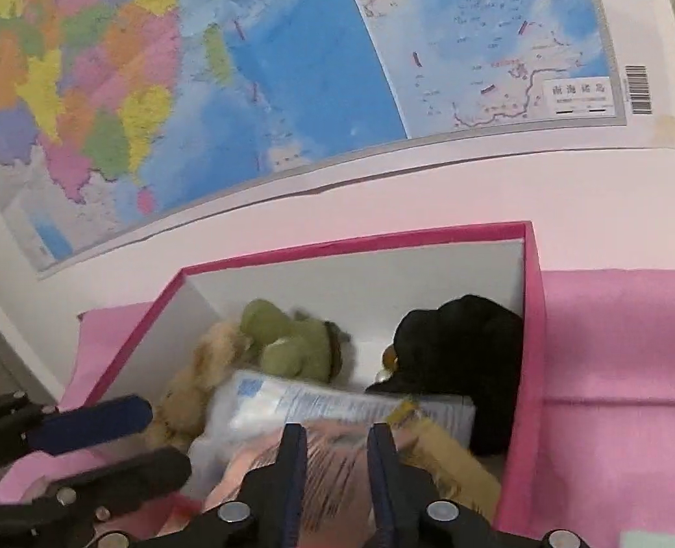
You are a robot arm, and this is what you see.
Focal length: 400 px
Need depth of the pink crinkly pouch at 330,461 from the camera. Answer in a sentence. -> The pink crinkly pouch at 330,461 appears at a camera distance of 5.2 inches.
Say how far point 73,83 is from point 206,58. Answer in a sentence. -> In the real scene, point 73,83 and point 206,58 are separated by 7.3 inches, point to point.
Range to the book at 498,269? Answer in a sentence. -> This photo doesn't show any book.
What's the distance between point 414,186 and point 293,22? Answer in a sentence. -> From point 414,186 to point 293,22 it is 5.2 inches.
